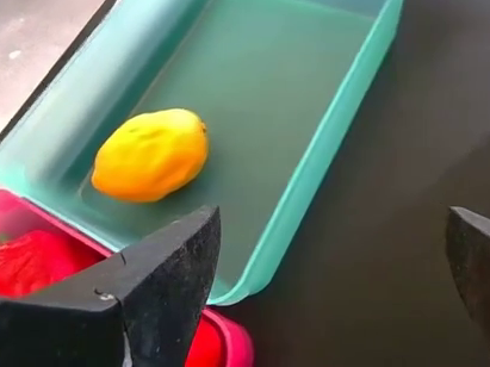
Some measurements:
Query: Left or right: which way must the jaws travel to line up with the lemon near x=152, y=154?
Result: Left for the lemon near x=152, y=154.
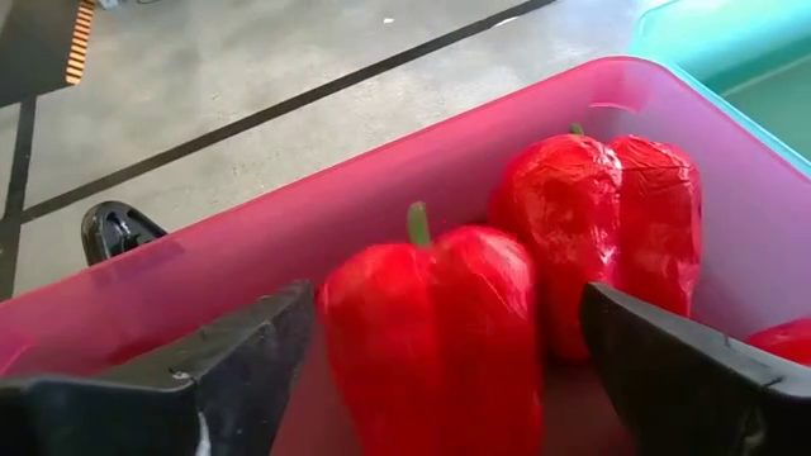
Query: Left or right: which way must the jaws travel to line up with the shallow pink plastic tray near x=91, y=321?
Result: Left for the shallow pink plastic tray near x=91, y=321.
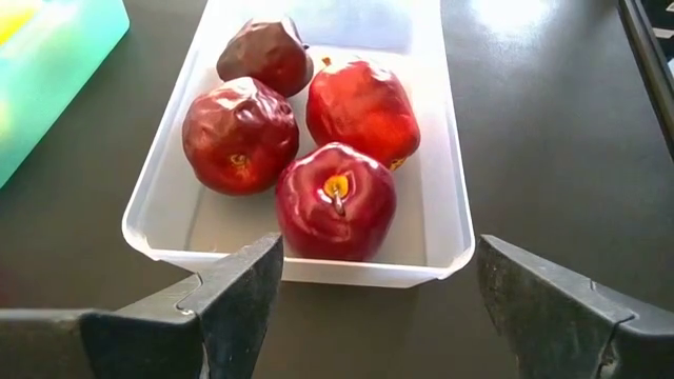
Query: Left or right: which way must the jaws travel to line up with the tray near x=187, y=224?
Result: Left for the tray near x=187, y=224.
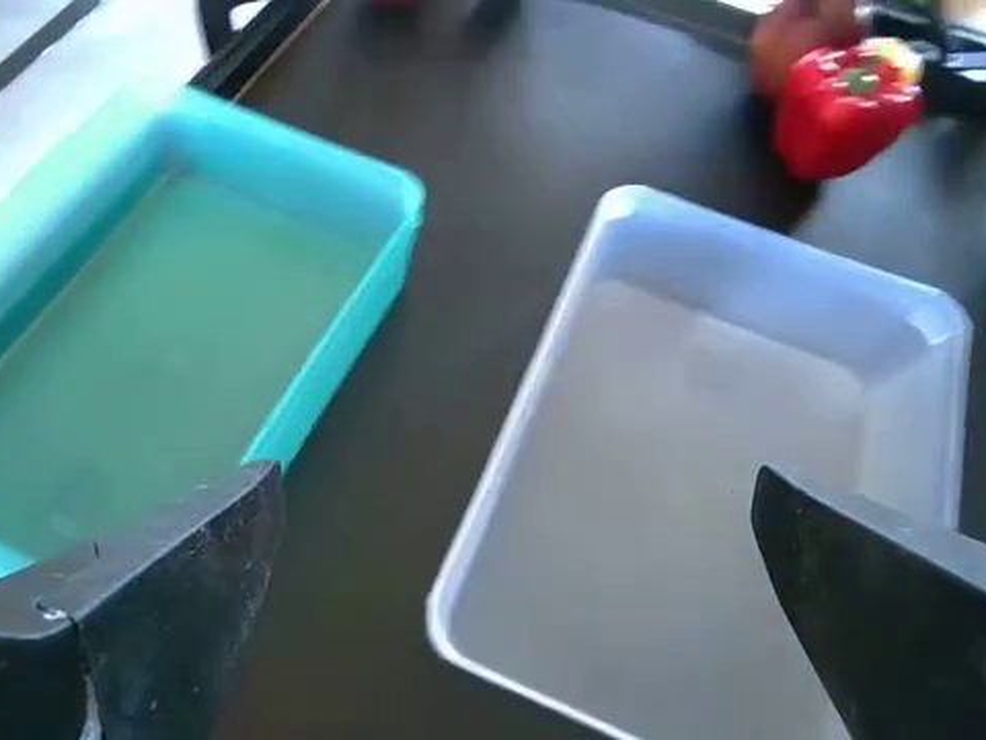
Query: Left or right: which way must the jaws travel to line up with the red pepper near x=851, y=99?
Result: Right for the red pepper near x=851, y=99.
